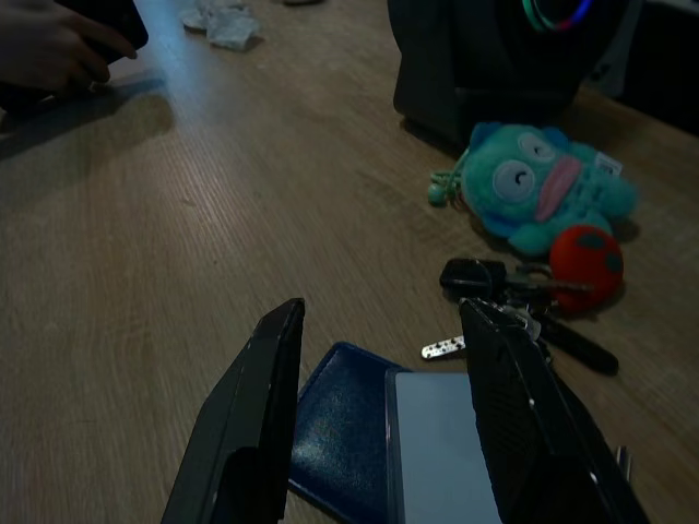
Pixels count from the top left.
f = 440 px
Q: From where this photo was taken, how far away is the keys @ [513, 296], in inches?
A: 9in.
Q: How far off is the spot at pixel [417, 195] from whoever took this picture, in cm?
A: 31cm.
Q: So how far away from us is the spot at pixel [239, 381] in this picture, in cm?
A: 8cm.
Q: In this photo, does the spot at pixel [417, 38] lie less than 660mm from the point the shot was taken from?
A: Yes.
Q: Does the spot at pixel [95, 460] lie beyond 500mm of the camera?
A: No.
